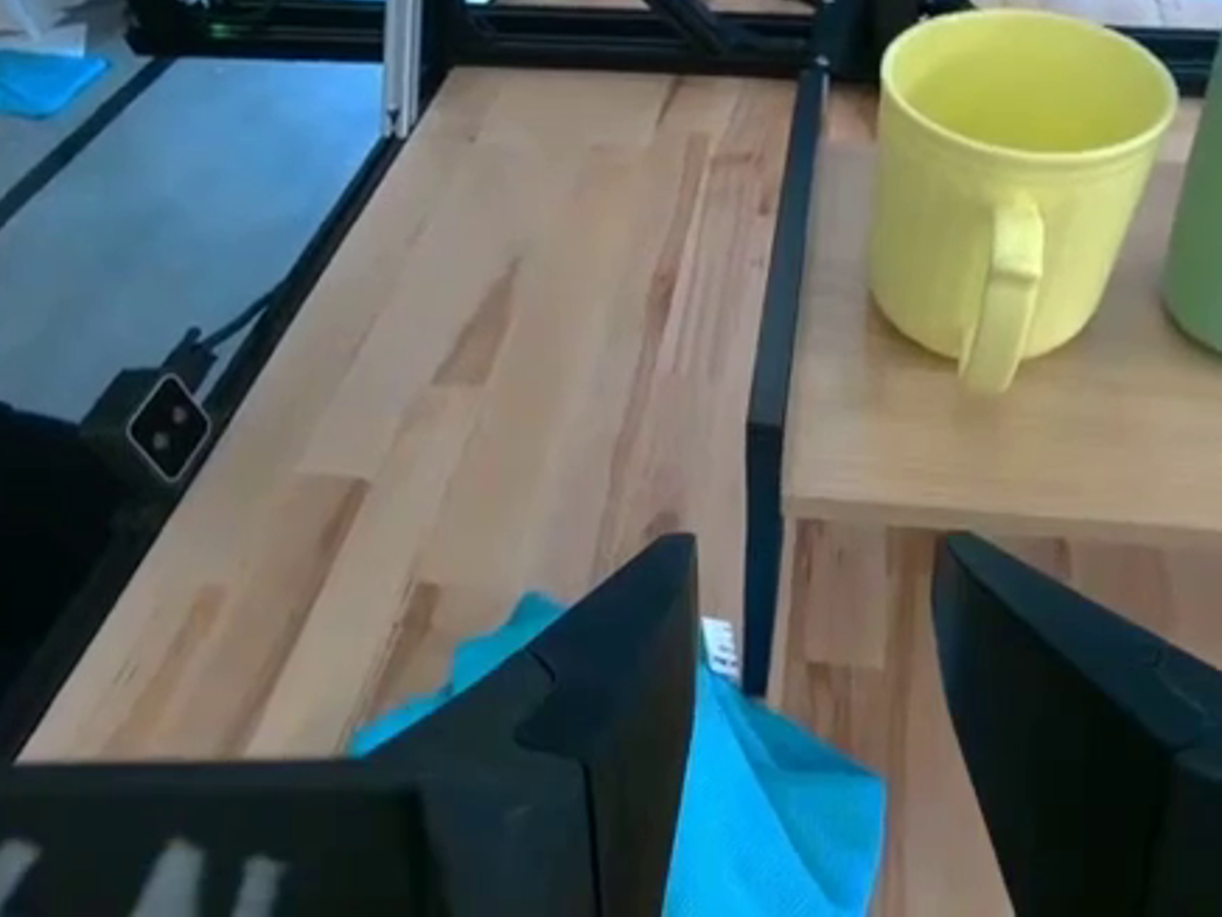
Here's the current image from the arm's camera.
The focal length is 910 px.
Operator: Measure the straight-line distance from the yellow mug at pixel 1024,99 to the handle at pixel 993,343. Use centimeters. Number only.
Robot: 10.2
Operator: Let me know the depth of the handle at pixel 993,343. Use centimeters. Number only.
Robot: 25.7
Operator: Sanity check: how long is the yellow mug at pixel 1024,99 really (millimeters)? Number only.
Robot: 113
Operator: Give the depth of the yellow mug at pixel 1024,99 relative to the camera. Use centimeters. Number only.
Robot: 30.6
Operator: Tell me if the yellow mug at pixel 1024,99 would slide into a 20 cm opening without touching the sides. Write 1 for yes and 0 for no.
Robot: 1
